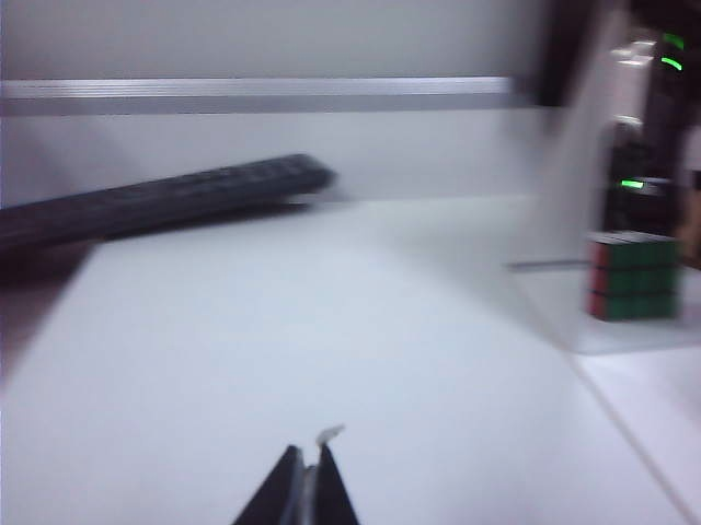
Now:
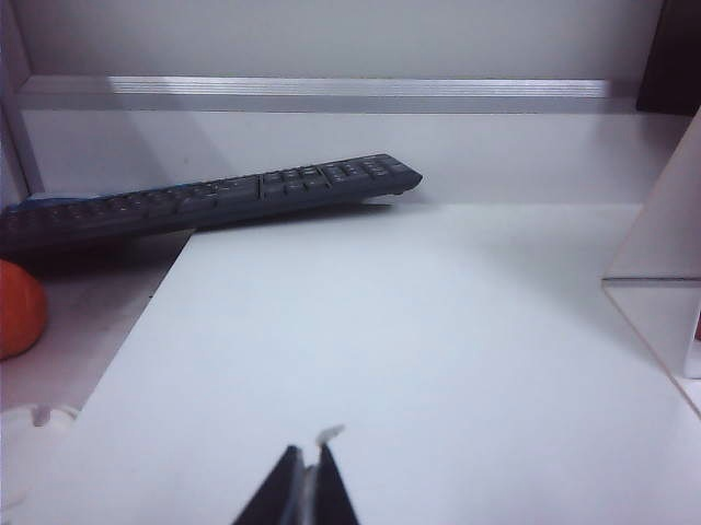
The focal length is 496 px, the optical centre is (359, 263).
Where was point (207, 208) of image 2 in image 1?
[115, 215]
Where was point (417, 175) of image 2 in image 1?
[334, 173]
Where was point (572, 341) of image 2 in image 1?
[477, 324]
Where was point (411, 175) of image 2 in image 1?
[328, 173]
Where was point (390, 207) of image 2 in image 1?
[305, 206]
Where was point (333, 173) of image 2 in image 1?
[248, 174]
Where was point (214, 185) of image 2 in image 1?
[123, 191]
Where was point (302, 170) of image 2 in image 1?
[216, 172]
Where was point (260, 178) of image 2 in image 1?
[172, 182]
